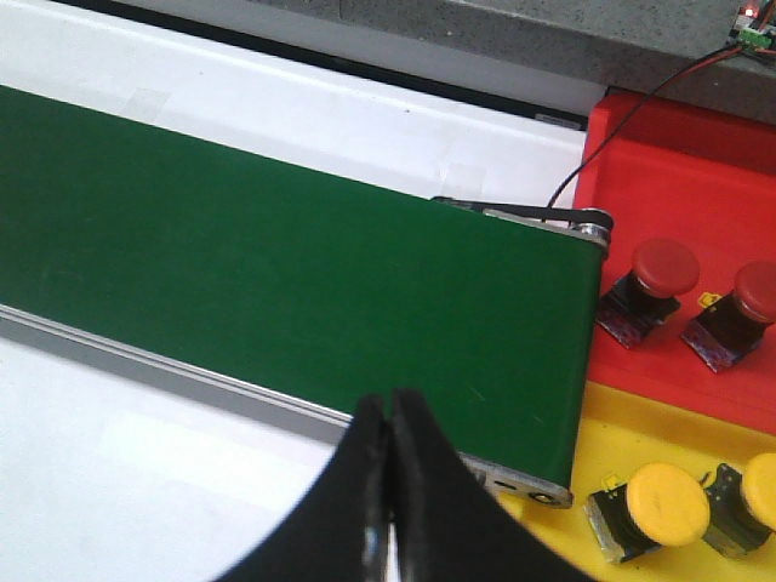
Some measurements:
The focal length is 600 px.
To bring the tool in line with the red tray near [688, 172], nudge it right.
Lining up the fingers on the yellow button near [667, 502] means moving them 5 inches to the right and 5 inches down.
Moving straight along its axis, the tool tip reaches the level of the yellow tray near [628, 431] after 9 inches.
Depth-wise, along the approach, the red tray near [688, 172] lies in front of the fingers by 15 inches.
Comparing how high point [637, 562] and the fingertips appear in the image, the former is lower.
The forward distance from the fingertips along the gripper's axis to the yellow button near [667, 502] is 5 inches.
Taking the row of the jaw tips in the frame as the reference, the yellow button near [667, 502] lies below it.
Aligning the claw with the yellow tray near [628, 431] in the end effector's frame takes 6 inches to the right and 6 inches down.
